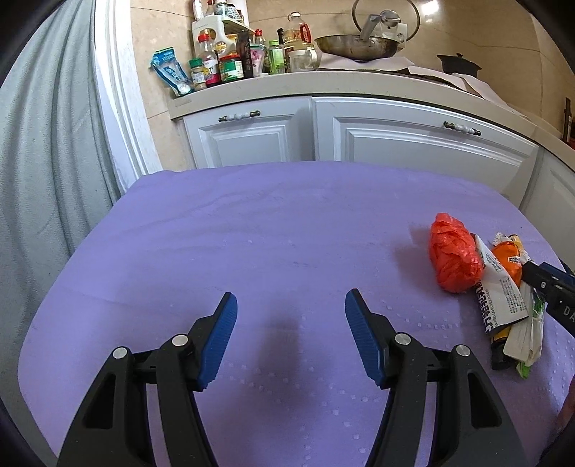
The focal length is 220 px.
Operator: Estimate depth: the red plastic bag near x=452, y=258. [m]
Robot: 0.137
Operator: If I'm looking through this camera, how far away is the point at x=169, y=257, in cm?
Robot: 21.3
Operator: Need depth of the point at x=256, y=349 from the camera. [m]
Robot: 0.137
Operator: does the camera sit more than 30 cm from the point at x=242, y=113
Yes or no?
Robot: Yes
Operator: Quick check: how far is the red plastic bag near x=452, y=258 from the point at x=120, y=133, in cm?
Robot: 61.6
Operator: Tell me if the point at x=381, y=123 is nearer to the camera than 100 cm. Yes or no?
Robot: Yes
